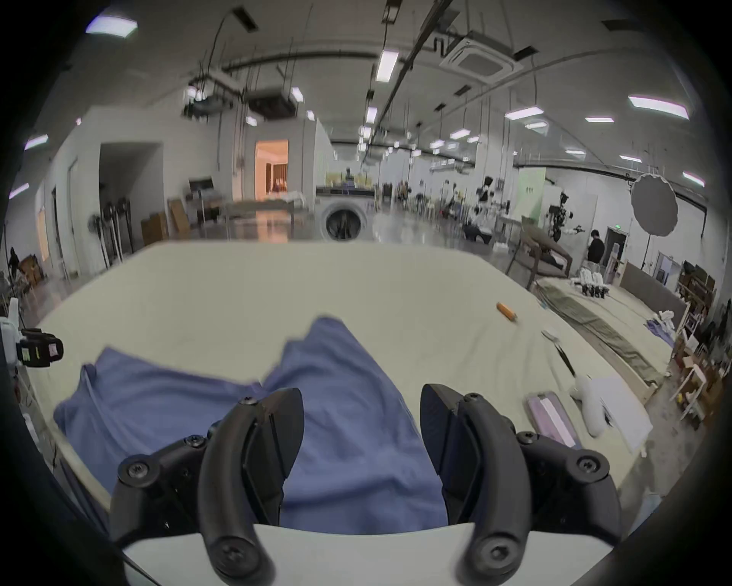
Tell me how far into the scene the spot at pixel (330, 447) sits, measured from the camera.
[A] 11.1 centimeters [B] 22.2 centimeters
B
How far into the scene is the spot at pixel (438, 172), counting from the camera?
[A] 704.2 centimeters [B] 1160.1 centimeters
A
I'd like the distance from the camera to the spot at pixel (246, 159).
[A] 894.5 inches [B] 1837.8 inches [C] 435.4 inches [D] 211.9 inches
D
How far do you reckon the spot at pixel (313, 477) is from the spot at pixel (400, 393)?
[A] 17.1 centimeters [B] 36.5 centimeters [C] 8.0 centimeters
A
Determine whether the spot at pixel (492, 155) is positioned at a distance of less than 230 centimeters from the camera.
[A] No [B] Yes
A
